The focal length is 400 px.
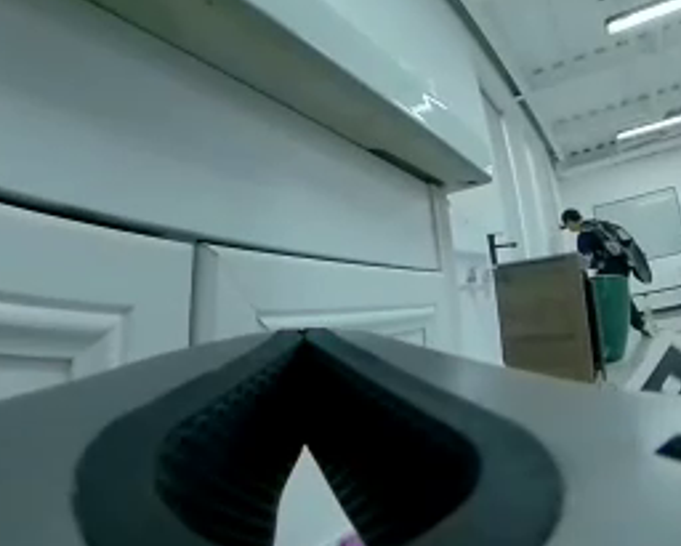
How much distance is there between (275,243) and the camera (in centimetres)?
21.0

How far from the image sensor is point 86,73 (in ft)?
0.40

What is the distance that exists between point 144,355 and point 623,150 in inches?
251.33

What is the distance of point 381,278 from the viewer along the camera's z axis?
29.2cm

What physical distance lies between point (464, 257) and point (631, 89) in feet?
15.90

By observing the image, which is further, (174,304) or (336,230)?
(336,230)

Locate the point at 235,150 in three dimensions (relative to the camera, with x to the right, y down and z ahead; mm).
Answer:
(-53, -60, 190)

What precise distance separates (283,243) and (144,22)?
0.430 ft

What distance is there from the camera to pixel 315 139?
0.25 m

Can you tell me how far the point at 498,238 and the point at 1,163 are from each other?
2.14 meters

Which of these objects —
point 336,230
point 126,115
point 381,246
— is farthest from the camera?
point 381,246

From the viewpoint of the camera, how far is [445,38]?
228.2cm

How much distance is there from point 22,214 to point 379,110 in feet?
0.69

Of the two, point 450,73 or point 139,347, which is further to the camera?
point 450,73

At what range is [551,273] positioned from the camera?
1.50 metres

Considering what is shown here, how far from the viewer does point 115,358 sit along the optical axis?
137mm

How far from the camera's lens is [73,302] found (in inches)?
4.86

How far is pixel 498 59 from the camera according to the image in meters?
3.35

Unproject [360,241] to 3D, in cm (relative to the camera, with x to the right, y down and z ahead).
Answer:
(1.4, -2.2, 28.3)

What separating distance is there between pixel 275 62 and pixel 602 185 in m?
6.15

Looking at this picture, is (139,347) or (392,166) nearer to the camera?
(139,347)

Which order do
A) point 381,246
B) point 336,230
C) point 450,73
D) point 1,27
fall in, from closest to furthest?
1. point 1,27
2. point 336,230
3. point 381,246
4. point 450,73

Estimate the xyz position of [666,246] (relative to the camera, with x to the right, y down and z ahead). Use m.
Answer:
(4.285, -0.071, 4.715)
